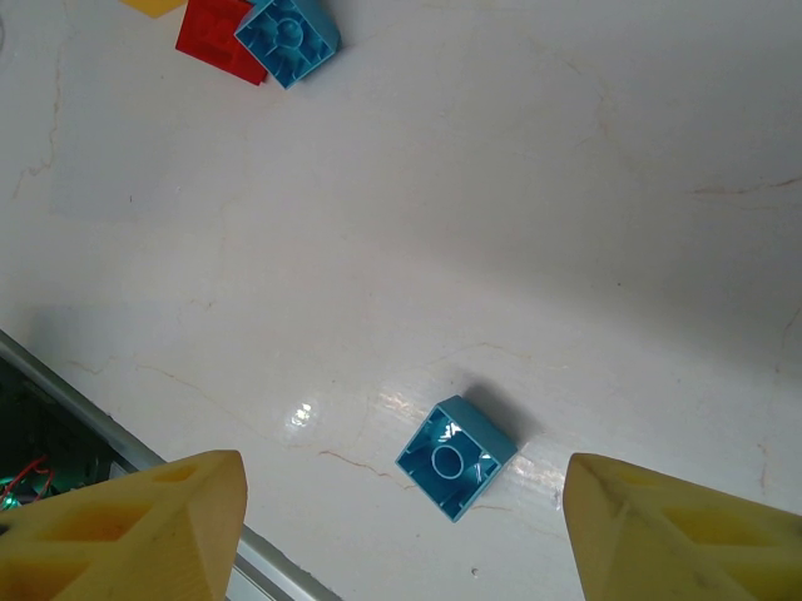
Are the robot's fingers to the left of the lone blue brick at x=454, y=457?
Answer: yes
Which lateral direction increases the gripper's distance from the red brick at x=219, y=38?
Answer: right
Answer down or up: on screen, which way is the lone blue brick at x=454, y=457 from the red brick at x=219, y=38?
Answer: down
